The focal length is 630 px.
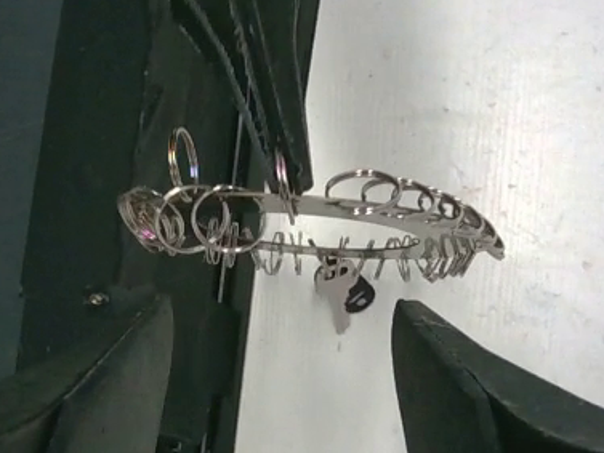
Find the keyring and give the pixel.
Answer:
(401,213)

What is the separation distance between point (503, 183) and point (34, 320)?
1.017 ft

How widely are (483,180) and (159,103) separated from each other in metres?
0.21

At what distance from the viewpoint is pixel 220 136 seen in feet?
1.34

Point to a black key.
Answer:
(361,293)

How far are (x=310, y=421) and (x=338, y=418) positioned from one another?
0.02 metres

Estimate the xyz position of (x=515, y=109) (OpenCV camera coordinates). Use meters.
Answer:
(0.128, -0.070, 0.380)

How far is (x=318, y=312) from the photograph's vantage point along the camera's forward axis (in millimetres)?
382

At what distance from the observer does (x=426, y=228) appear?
196mm

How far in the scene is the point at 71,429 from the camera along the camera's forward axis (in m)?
0.08

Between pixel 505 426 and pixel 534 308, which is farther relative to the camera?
pixel 534 308

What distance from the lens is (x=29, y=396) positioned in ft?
0.28

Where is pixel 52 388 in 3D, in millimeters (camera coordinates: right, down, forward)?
(-36, 23, 90)

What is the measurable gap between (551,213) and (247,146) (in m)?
0.19

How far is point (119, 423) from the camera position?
0.11 metres

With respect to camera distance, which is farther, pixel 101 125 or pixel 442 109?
pixel 101 125

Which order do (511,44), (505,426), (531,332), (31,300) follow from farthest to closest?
1. (31,300)
2. (511,44)
3. (531,332)
4. (505,426)

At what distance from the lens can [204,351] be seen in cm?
39.1

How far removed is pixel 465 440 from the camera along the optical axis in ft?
0.30
